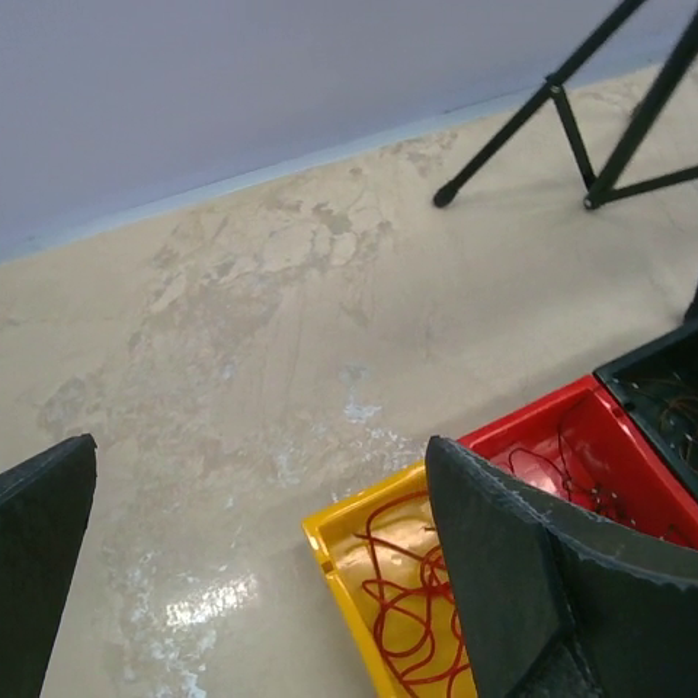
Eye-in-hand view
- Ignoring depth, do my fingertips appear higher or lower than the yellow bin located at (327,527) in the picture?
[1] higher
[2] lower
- [1]
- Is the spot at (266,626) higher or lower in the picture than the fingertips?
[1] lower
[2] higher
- [1]
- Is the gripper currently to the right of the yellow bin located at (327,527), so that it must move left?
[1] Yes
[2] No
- [2]
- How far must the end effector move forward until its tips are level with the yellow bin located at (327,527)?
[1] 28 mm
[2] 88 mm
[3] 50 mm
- [2]
